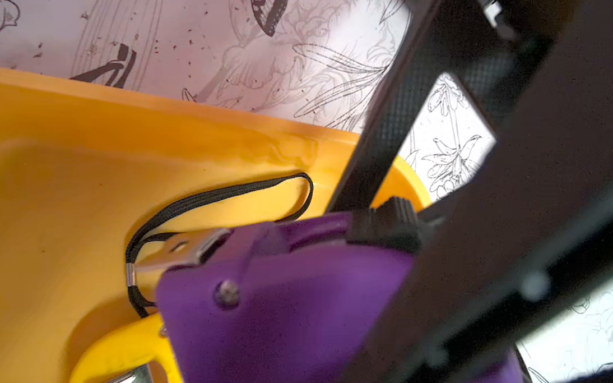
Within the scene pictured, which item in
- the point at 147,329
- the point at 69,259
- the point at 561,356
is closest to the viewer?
the point at 147,329

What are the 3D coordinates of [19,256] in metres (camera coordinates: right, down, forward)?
(-0.136, 0.029, 0.208)

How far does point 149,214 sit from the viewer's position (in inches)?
8.51

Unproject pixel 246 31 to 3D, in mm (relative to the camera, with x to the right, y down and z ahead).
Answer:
(-34, -91, 231)

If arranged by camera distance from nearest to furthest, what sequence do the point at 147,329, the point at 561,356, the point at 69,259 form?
1. the point at 147,329
2. the point at 69,259
3. the point at 561,356

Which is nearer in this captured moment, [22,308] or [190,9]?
[22,308]

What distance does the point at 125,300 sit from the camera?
0.213 meters

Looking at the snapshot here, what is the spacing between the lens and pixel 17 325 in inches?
8.10

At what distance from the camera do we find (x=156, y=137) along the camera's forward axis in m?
0.202

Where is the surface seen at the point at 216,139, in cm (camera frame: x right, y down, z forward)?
(-4.3, -2.5, 19.5)

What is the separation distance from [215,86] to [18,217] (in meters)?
0.113

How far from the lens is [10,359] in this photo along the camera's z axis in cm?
20.4

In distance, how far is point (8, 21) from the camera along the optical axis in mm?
216

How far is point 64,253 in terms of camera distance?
210mm

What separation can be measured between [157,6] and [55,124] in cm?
8.1

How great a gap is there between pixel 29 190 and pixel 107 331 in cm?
7.6

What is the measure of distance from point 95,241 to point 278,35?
145 mm

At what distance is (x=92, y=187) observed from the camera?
0.702ft

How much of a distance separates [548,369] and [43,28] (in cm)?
35.8

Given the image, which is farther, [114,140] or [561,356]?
[561,356]

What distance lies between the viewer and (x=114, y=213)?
0.214 m

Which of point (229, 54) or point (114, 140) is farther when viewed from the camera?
point (229, 54)
